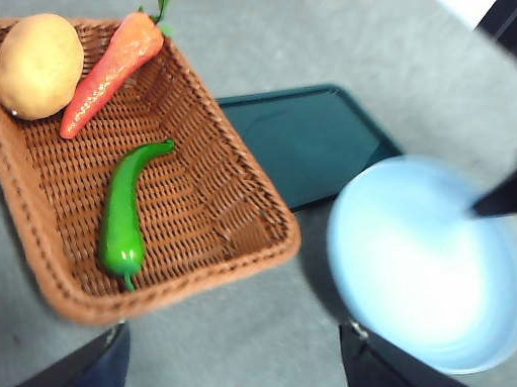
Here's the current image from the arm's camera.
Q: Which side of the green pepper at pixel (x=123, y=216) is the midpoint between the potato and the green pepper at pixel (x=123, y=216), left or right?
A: left
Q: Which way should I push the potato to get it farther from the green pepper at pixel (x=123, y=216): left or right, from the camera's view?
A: left
